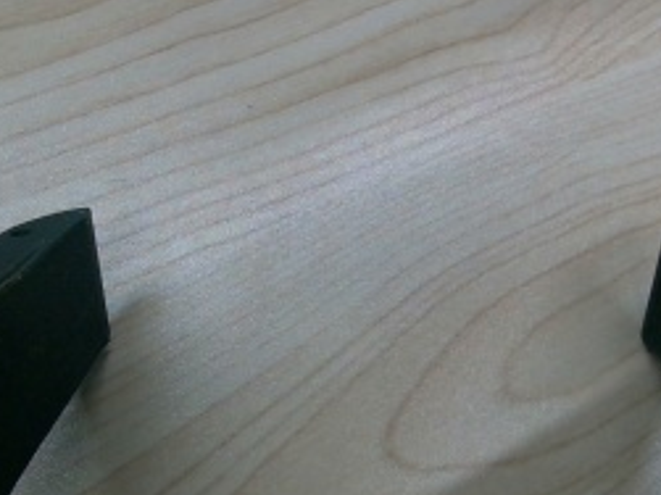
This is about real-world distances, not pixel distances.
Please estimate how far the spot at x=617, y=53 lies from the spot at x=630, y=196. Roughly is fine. About 46 mm.
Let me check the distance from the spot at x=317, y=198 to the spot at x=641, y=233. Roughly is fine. About 84 mm.
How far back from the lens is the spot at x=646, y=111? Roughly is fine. About 159 mm.
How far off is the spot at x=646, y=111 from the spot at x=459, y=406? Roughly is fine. About 99 mm.
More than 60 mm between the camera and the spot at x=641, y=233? Yes.
